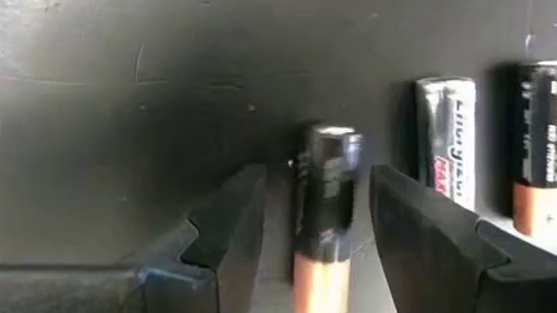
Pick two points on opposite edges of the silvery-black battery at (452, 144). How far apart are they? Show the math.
Physical span: about 1.3 cm
Opposite edges: (419, 144), (473, 144)
Apparent span = 473 - 419 = 54 px
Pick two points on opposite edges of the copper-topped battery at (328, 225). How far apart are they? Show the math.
Physical span: about 1.3 cm
Opposite edges: (297, 222), (349, 227)
Apparent span = sqrt((349 - 297)^2 + (227 - 222)^2) = 52 px
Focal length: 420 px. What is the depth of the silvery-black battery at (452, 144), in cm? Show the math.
Depth = focal length * physical span / apparent span = 420 * 1.3 / 54 = 10.1 cm
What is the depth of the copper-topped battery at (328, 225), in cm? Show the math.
Depth = focal length * physical span / apparent span = 420 * 1.3 / 52 = 10.5 cm
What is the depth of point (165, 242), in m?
0.065
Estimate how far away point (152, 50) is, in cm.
10.0
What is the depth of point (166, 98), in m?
0.103
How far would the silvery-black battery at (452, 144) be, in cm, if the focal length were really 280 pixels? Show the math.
Depth = focal length * physical span / apparent span = 280 * 1.3 / 54 = 6.7 cm
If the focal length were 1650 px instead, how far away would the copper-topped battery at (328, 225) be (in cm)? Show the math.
Depth = focal length * physical span / apparent span = 1650 * 1.3 / 52 = 41.2 cm
